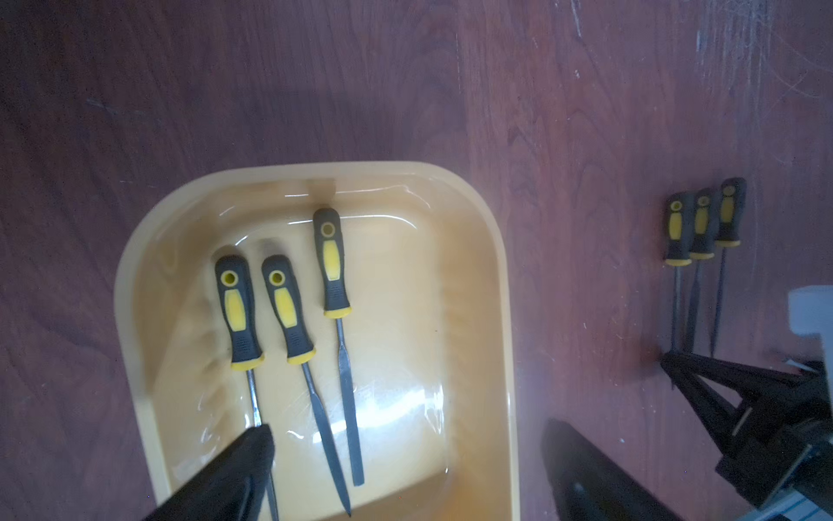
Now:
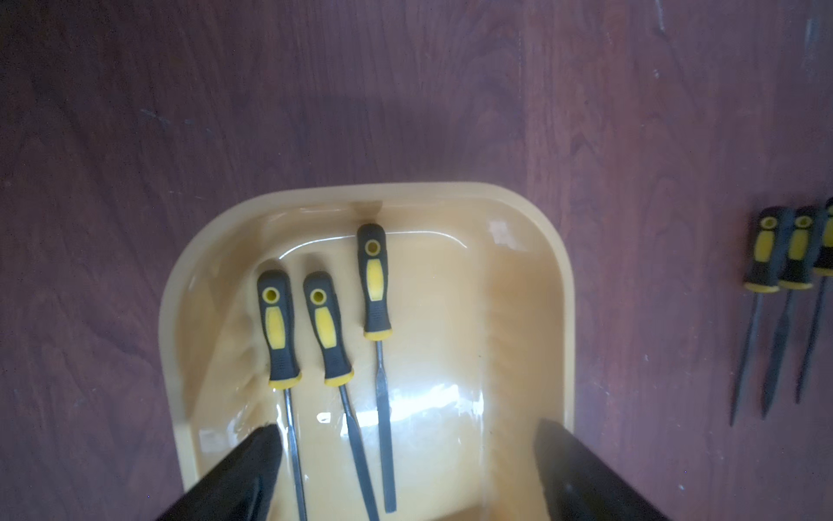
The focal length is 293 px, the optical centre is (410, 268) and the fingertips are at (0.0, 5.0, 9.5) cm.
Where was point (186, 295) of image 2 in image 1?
[143, 272]
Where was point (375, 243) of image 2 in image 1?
[330, 225]
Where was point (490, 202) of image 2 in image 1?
[433, 182]
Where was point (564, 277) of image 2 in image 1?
[497, 248]
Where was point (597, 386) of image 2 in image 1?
[543, 353]
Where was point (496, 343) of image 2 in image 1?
[451, 317]
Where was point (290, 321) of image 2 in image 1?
[250, 304]
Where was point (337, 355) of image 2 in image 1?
[299, 334]
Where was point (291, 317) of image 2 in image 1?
[251, 300]
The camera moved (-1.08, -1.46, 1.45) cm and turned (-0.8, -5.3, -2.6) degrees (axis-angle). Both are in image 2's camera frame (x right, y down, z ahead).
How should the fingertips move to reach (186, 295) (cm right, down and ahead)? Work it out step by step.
Match in image 1: (143, 272)
Lens distortion: small
Without the rotation = (143, 272) rotated by (0.8, 5.3, 2.6) degrees = (189, 257)
Parallax in y = 257 − 295 = -38 px
Pixels from centre = 257 − 268 = -11 px
Depth = (focal length × move down − pixels from centre × move ahead) ÷ parallax = (293 × (-1.46) − (-11) × 1.45) ÷ (-38) = (-427.78 − (-15.95)) ÷ (-38) = -411.83 ÷ (-38) = 10.8 cm
Right of the camera = (x − centre x) × depth ÷ focal length = (186 − 410) × 10.8 ÷ 293 = -8.3 cm
Down from the camera = (y − centre y) × depth ÷ focal length = (295 − 268) × 10.8 ÷ 293 = 1.0 cm
Offset = (right, down, depth) − fingertips = (-8.3, 1.0, 10.8) − (0.0, 5.0, 9.5) = (-8.3, -4.0, 1.3) cm
Would closing now pinch that exact spot? no
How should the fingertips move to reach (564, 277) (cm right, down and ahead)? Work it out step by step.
Match in image 1: (497, 248)
Lens distortion: small
Without the rotation = (497, 248) rotated by (0.8, 5.3, 2.6) degrees = (528, 248)
Parallax in x = 528 − 564 = -36 px
Pixels from centre = 528 − 410 = 118 px
Depth = (focal length × move right − pixels from centre × move ahead) ÷ parallax = (293 × (-1.08) − 118 × 1.45) ÷ (-36) = (-316.44 − 171.1) ÷ (-36) = -487.54 ÷ (-36) = 13.5 cm
Right of the camera = (x − centre x) × depth ÷ focal length = (564 − 410) × 13.5 ÷ 293 = 7.1 cm
Down from the camera = (y − centre y) × depth ÷ focal length = (277 − 268) × 13.5 ÷ 293 = 0.4 cm
Offset = (right, down, depth) − fingertips = (7.1, 0.4, 13.5) − (0.0, 5.0, 9.5) = (7.1, -4.6, 4.0) cm
Would closing now pinch that exact spot? no
